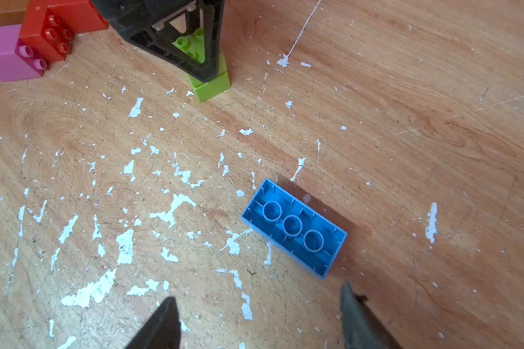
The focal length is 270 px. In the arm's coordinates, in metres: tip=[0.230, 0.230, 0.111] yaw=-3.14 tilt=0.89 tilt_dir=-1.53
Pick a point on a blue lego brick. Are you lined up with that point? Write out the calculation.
Blue lego brick: at (294, 227)
Where the gripper would land, going straight down: (268, 299)
Gap right in the image ≈ 0.019 m
Gap up in the image ≈ 0.043 m
Image right, in the arm's axes = (cos(yaw), sin(yaw)) = (cos(-3.14), sin(-3.14)) = (-1.000, -0.002)
Image up, in the arm's axes = (-sin(yaw), cos(yaw)) = (0.002, -1.000)
Move = gap right × image right + gap up × image up = 0.019 × (-1.000, -0.002) + 0.043 × (0.002, -1.000) = (-0.019, -0.043) m
Target = tip + move = (0.230, 0.230) + (-0.019, -0.043) = (0.211, 0.187) m
Length of the move = √((-0.019)² + (-0.043)²) = 0.047 m
Lined up (within 0.02 m)? 0.047 ≥ 0.02, so no
